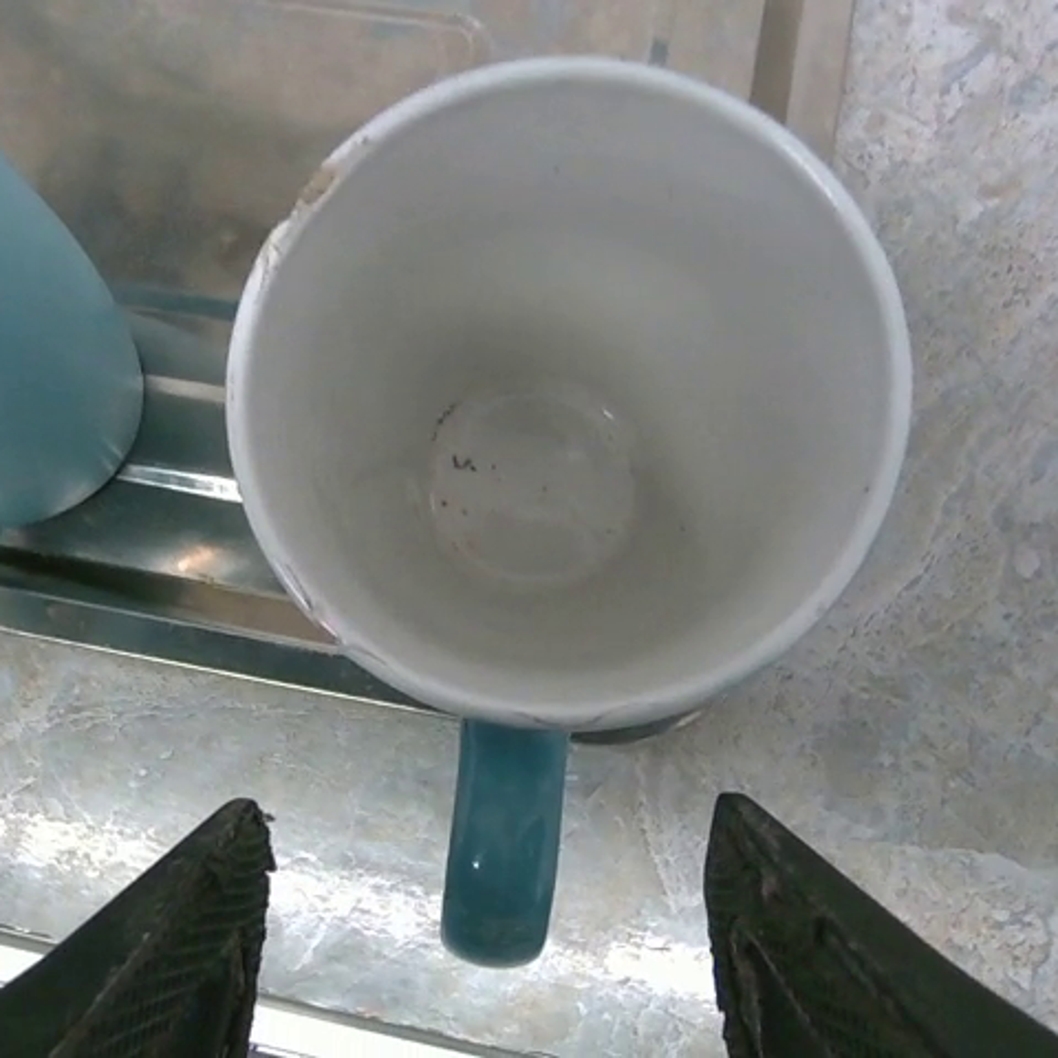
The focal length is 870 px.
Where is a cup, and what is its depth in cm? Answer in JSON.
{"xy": [567, 358], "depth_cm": 18.1}
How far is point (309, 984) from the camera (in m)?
0.20
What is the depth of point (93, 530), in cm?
20.8
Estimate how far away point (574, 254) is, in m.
0.14
